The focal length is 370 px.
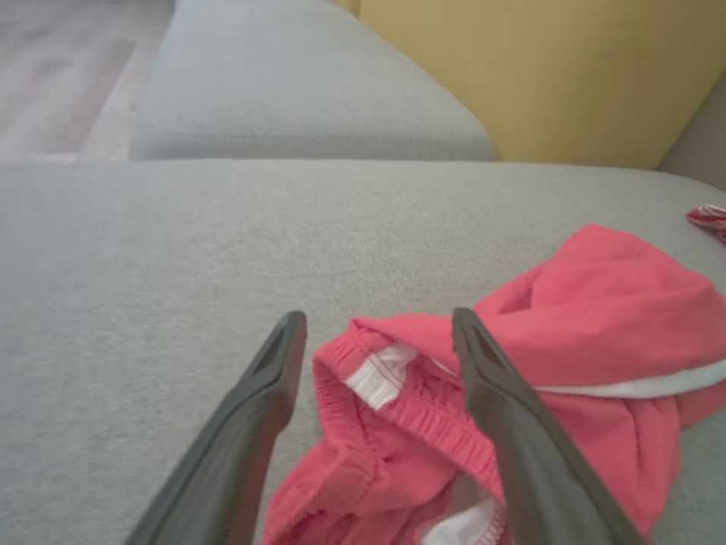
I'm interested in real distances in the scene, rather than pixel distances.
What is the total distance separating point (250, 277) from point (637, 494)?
21.7 cm

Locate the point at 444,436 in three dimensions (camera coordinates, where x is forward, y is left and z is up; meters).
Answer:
(0.137, -0.031, -0.063)

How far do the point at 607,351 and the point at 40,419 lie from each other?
0.24 metres

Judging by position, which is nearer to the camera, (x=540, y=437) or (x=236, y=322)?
(x=540, y=437)

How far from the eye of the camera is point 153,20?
2.23m

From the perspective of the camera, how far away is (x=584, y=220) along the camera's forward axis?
0.34 metres

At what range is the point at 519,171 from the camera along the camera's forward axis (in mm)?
427

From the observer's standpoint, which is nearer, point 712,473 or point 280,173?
point 712,473

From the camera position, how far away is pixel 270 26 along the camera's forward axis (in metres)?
0.81

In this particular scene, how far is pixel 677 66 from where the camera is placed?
0.53 m

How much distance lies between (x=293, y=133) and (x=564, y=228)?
14.41 inches

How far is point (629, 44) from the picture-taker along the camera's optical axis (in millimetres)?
492

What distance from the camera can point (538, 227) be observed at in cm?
31.7

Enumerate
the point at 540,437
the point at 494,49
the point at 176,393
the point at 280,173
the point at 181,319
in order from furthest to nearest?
the point at 494,49 → the point at 280,173 → the point at 181,319 → the point at 176,393 → the point at 540,437

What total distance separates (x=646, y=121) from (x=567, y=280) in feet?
1.88

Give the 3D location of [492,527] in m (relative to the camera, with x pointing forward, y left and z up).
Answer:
(0.129, -0.048, -0.094)

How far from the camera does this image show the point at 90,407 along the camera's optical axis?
163 millimetres
